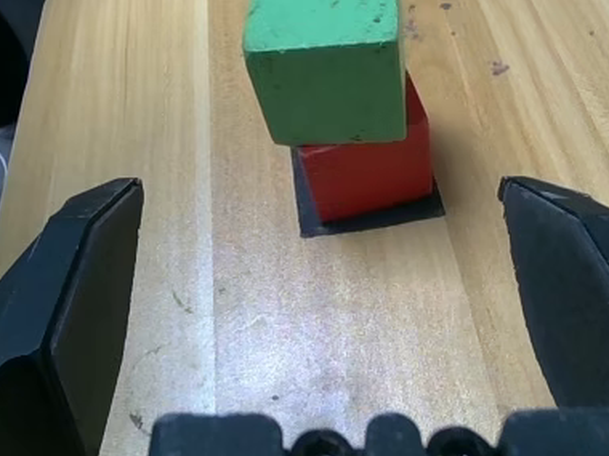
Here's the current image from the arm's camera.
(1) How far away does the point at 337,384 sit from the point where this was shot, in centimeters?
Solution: That's 19.6 cm.
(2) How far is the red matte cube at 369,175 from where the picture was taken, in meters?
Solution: It's 0.207 m away.
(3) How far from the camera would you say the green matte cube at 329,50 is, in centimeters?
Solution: Approximately 16.1 cm.
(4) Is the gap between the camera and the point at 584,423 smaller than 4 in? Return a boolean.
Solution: True
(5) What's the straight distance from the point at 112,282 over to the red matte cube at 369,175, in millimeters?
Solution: Estimated: 115 mm.
